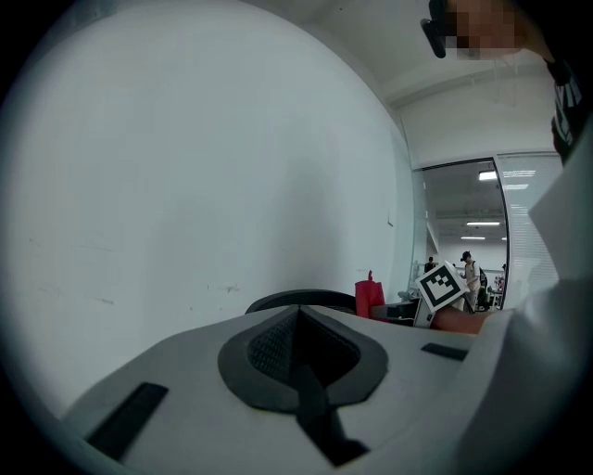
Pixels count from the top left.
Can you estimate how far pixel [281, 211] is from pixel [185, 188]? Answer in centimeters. The segment joining pixel [185, 188] and pixel [281, 211] has a length of 21.7 centimeters.
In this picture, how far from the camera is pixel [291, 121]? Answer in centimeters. The distance between the lens and pixel [291, 121] is 35.6 centimeters.
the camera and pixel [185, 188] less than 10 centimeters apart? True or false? False.
